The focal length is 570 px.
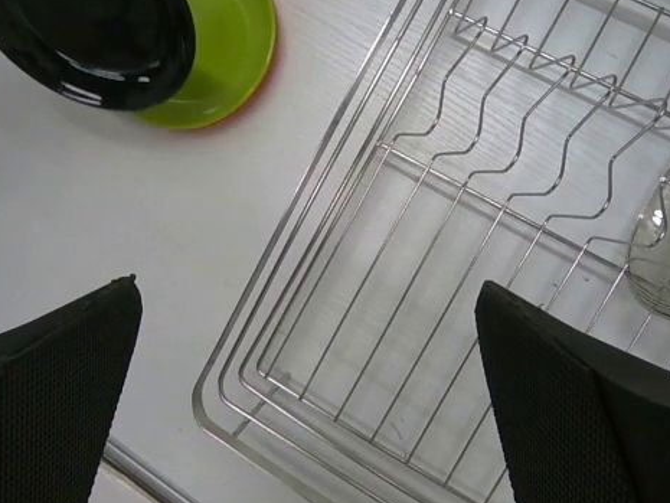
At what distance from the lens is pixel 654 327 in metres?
0.403

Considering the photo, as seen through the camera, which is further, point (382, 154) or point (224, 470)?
point (224, 470)

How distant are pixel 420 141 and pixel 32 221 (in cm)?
34.0

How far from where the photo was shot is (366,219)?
437 mm

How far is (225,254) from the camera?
0.458m

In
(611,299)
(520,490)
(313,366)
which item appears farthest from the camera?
(313,366)

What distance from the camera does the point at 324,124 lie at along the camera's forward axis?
44.1 cm

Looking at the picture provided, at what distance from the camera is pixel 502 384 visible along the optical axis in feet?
0.420

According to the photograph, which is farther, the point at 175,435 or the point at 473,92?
the point at 175,435

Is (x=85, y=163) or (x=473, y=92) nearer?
(x=473, y=92)

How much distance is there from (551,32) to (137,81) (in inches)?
11.97

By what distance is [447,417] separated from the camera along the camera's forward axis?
1.411 ft

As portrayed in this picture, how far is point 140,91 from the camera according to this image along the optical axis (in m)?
0.398

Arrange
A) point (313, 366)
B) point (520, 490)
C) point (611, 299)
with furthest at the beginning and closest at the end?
point (313, 366) > point (611, 299) > point (520, 490)

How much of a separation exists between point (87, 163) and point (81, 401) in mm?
411

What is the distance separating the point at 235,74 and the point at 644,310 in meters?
0.356

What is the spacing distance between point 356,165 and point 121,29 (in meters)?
0.192

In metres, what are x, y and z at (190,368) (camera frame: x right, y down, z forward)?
(-0.118, 0.096, 0.466)

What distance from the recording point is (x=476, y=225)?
423 mm

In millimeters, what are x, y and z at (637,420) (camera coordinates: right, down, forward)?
(39, 22, 73)

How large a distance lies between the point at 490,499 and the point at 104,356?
1.245ft

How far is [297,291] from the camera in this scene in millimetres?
447

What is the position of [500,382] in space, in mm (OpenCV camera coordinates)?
(38, 30, 129)
